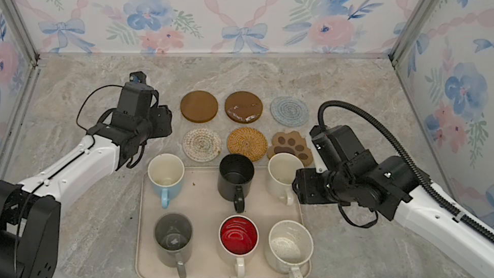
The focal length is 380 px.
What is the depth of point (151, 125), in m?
0.79
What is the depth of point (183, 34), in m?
1.21
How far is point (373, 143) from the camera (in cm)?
102.7
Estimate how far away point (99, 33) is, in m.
1.21
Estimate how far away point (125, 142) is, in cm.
64.4
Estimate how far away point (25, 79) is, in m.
1.23
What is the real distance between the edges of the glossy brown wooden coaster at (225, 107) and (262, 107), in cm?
10.8
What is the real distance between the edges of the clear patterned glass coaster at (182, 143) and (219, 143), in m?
0.10
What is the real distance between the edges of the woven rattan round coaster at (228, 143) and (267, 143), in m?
0.11
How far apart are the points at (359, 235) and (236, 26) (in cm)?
66.9
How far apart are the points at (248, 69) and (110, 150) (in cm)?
68.1
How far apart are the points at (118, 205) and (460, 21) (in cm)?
98.2
